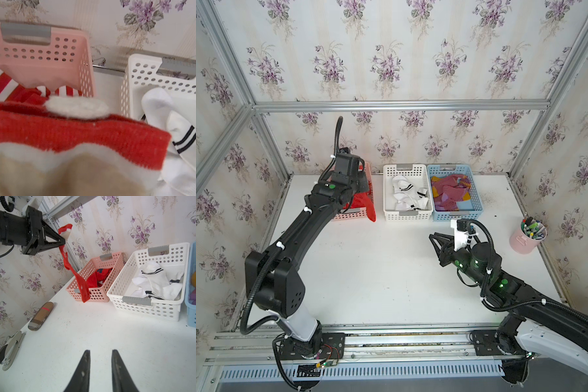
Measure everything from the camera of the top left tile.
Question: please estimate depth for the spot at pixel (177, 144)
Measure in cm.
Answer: 35.8 centimetres

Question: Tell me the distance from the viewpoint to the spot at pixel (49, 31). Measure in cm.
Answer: 37.9 centimetres

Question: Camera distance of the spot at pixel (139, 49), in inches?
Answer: 18.4 inches

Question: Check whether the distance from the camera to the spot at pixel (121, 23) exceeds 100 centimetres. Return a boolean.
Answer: False

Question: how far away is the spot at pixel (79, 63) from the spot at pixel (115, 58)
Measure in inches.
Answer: 3.6 inches

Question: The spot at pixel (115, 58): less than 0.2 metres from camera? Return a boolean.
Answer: False

